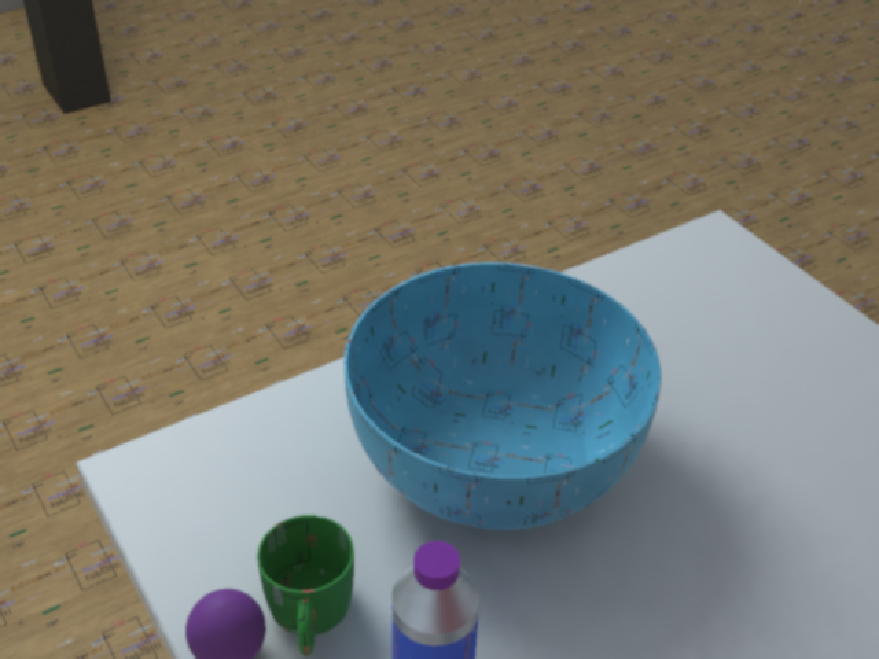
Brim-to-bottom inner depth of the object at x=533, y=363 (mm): 108 mm
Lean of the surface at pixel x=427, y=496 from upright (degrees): 12°
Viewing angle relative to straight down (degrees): 49°
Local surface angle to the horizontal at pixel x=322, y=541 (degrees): 87°
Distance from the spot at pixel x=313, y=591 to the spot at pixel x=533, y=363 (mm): 327 mm
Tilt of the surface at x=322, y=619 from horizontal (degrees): 84°
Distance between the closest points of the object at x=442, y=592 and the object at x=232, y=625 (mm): 91 mm
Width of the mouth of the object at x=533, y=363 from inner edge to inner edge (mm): 246 mm
